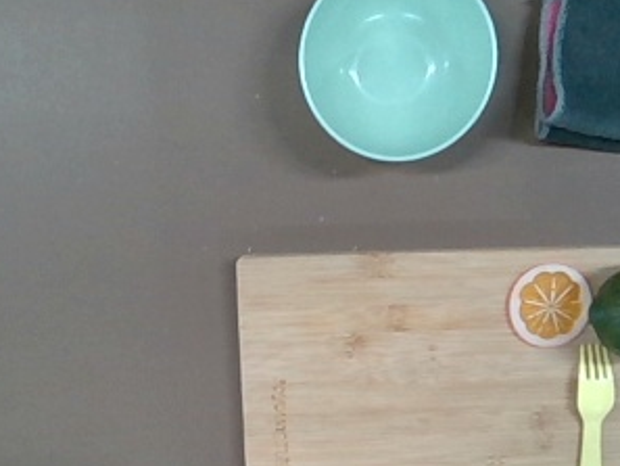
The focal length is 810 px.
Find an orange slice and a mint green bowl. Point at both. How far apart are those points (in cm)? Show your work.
Orange slice: at (547, 297), depth ≈ 55.0 cm
Mint green bowl: at (399, 55), depth ≈ 52.4 cm
Offset in the image plane ≈ 18.7 cm
Depth offset = 55.0 − 52.4 = 2.6 cm
Distance = √(offset in the image plane² + depth offset²) = √(18.7² + 2.6²) = 18.9 cm
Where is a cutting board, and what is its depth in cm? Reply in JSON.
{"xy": [414, 433], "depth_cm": 57.6}
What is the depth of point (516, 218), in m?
0.557
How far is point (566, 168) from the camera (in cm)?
55.0
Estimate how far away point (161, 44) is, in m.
0.538
